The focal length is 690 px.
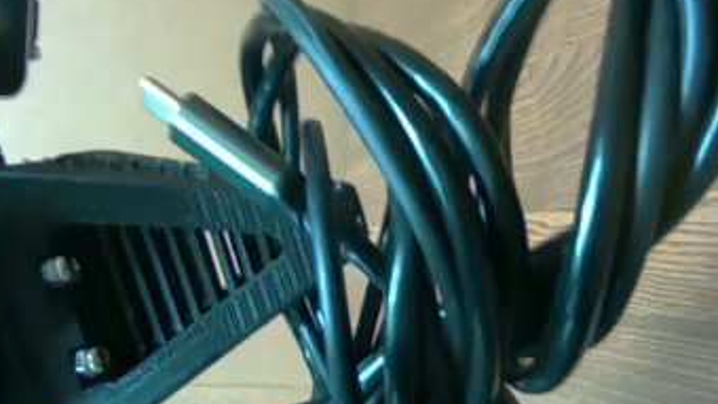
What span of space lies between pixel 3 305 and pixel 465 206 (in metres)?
0.11

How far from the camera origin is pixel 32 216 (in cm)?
14.5

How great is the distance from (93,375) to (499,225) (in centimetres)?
10.4

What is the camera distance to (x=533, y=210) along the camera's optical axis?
0.54m

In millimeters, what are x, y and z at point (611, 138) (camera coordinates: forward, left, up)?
(83, -31, 8)

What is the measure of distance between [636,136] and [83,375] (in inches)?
4.89

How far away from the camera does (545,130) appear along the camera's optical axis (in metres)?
0.54

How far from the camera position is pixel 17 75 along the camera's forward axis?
0.18m

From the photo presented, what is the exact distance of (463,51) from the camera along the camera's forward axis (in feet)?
2.24

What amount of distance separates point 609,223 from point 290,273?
0.260 ft

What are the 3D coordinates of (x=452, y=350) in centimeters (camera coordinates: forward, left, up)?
(9.2, -1.3, -2.0)

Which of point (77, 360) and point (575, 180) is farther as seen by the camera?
point (575, 180)

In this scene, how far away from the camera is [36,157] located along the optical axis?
2.926 ft

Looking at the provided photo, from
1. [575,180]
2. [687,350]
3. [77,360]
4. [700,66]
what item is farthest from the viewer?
[575,180]

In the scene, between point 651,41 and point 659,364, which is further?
point 659,364

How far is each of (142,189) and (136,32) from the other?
87.0cm

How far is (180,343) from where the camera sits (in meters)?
0.15

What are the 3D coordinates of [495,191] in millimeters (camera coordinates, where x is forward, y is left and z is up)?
(89, -18, 1)

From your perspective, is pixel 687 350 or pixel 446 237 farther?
pixel 687 350

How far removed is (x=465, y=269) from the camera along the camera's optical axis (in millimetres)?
87

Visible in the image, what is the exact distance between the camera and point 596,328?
0.09 m

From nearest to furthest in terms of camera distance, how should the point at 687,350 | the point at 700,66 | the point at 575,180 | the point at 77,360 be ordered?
the point at 700,66, the point at 77,360, the point at 687,350, the point at 575,180

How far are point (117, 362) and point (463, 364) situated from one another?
0.09 metres
